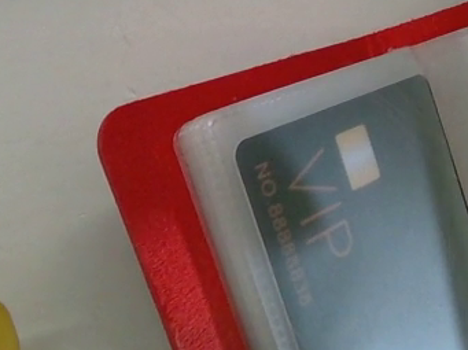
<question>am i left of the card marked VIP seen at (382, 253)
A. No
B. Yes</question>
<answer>B.</answer>
